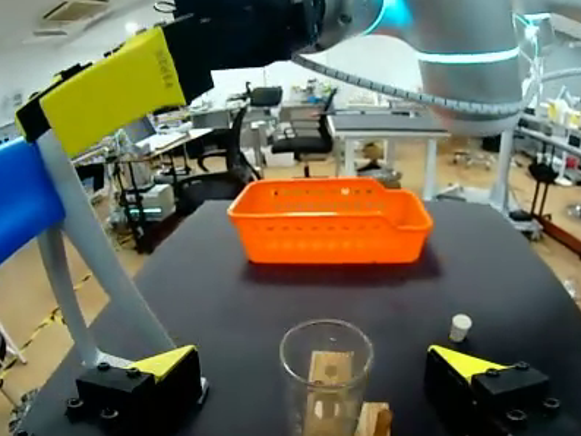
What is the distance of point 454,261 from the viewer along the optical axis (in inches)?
16.98

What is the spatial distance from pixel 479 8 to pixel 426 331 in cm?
33.2

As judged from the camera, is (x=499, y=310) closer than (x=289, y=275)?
Yes

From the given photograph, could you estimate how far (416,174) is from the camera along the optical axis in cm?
319.2

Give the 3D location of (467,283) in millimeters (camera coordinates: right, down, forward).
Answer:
(248, 89, 380)

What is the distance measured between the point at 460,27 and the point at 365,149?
12.582 feet

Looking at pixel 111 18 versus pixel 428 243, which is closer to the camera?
pixel 428 243

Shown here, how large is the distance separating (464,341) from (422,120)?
1921 mm

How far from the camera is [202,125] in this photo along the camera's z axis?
5.005 metres

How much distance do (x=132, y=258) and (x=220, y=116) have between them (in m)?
3.418

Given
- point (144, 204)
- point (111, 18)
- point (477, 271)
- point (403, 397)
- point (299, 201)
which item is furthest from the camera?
point (111, 18)

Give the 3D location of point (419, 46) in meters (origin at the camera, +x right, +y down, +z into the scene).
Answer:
(0.110, -0.154, 0.227)

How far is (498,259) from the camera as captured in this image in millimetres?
419

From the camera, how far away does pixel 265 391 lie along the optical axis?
269 mm

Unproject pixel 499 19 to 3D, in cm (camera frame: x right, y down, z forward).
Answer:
(16.5, -16.7, 17.1)

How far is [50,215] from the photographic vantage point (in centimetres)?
16.7

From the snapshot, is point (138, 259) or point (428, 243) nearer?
point (428, 243)

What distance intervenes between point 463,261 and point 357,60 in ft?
16.245

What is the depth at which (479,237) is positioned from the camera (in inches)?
19.10

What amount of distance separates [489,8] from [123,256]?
8.015 ft

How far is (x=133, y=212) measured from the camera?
2374mm

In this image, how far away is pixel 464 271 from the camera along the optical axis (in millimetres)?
404

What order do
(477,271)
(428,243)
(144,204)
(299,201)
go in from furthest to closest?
(144,204), (299,201), (428,243), (477,271)
